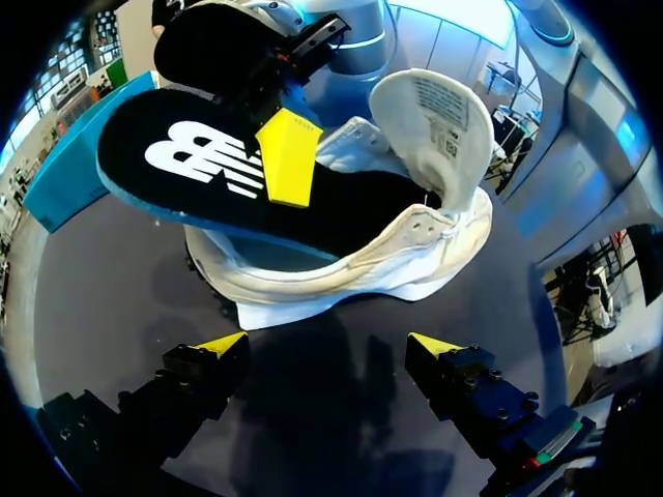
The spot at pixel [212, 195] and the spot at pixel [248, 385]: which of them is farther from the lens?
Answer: The spot at pixel [248, 385], I'd say.
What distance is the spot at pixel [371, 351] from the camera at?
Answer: Roughly 17.1 cm.
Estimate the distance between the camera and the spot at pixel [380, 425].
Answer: I'd say 14.0 cm.
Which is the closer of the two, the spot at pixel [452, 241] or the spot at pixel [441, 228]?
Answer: The spot at pixel [441, 228] is in front.
